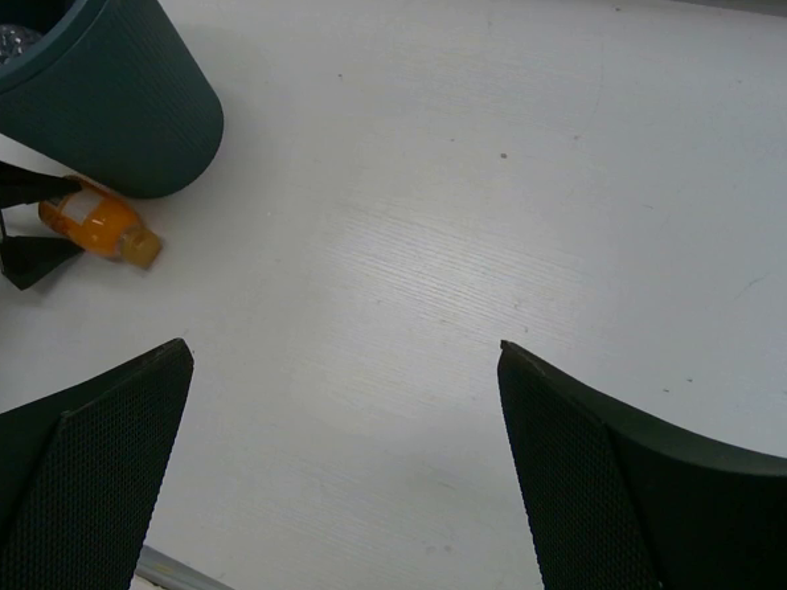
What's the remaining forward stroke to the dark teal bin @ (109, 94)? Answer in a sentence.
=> The dark teal bin lies ahead of the gripper tips, along the gripper axis, by 301 mm.
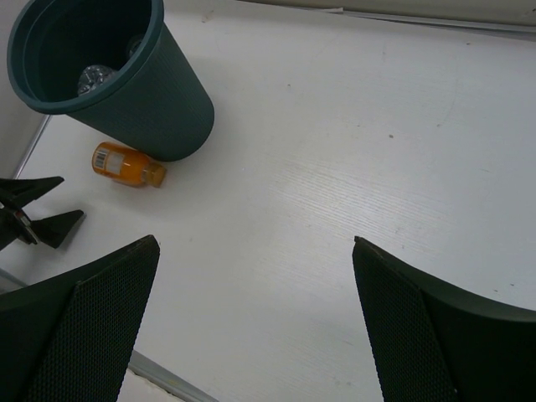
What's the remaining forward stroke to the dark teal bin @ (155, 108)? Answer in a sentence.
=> The dark teal bin lies ahead of the gripper tips, along the gripper axis, by 313 mm.
